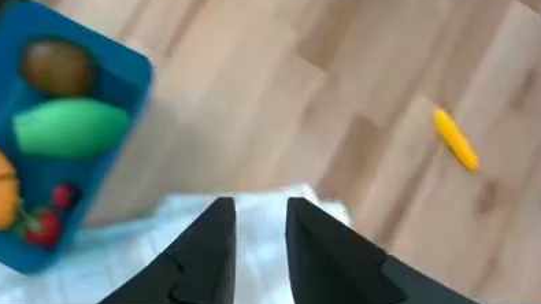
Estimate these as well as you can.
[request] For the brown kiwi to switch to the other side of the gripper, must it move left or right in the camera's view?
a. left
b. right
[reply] b
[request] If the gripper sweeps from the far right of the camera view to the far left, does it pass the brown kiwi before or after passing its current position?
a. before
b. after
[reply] b
